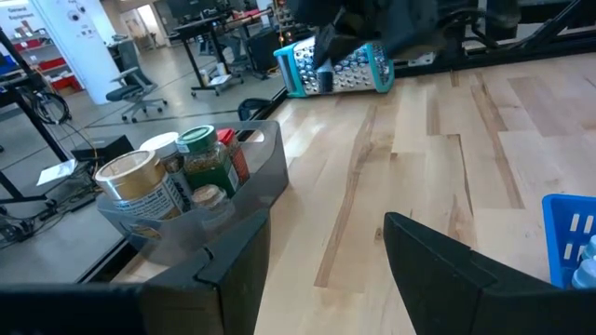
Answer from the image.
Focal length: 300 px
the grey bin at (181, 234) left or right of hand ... left
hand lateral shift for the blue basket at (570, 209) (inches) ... right: 7
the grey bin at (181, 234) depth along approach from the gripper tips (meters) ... 0.14
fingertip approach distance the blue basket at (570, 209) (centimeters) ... 9
